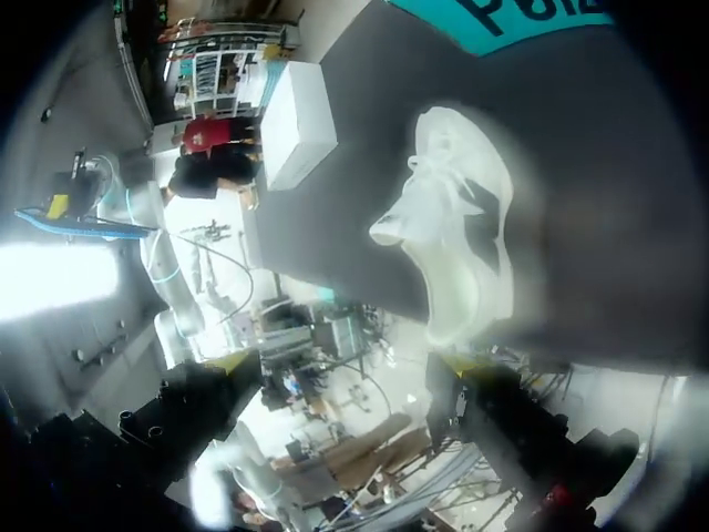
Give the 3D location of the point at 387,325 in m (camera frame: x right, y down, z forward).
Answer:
(0.320, 0.457, 1.852)

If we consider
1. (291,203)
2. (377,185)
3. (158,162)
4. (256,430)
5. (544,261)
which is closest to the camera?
(544,261)

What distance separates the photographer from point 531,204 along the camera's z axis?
0.20m

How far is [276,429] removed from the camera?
428.0cm

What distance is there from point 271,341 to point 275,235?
128.8 centimetres

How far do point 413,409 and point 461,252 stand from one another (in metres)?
2.05

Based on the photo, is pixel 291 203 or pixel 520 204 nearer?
pixel 520 204

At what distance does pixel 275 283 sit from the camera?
4.47m

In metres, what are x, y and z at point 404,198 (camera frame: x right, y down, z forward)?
(0.057, -0.070, 0.221)

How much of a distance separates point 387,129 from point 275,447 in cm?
620.7

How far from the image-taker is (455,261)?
20.9 centimetres

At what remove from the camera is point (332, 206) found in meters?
0.61

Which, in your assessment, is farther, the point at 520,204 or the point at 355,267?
the point at 355,267

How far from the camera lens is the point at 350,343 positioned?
82.02 inches

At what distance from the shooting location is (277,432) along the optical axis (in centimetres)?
428.0

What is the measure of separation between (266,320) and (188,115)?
4639 mm

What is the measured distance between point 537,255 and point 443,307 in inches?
5.29

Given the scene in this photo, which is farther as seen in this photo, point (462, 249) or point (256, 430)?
point (256, 430)

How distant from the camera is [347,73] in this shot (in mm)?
403

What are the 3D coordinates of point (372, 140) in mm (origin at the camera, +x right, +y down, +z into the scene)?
(49, -251, 407)

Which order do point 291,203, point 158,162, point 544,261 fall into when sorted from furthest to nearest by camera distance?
point 158,162
point 291,203
point 544,261

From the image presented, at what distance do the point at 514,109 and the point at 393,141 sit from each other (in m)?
0.23

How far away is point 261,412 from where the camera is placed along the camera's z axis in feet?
13.62
